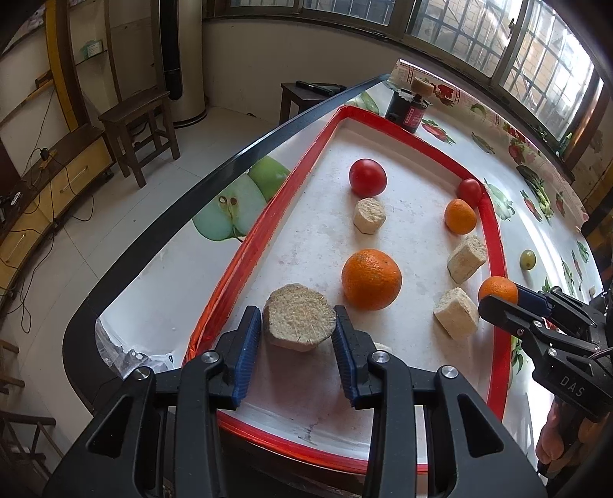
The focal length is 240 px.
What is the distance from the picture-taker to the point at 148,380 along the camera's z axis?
62 mm

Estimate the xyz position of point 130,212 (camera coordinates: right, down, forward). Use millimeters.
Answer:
(-907, -213, 1061)

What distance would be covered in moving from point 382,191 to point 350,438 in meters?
0.20

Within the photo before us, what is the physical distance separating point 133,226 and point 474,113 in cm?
144.7

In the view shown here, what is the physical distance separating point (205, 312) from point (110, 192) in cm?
155.3

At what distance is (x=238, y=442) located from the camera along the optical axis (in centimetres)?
8.9

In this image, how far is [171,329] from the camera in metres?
0.12

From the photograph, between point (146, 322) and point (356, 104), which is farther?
point (356, 104)

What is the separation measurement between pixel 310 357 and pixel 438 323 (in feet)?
0.33

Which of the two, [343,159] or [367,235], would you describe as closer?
[367,235]

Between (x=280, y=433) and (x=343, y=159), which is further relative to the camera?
(x=343, y=159)

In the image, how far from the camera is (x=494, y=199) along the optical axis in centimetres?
26.4

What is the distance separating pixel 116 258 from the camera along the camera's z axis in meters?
0.92

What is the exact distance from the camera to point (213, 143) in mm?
1433

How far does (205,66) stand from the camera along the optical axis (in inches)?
54.24

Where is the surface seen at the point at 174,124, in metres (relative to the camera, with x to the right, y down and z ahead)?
(-0.946, -1.003, 1.496)

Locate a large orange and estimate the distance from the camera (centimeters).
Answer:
(371, 279), 12.1 centimeters

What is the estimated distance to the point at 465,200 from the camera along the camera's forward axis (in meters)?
0.22
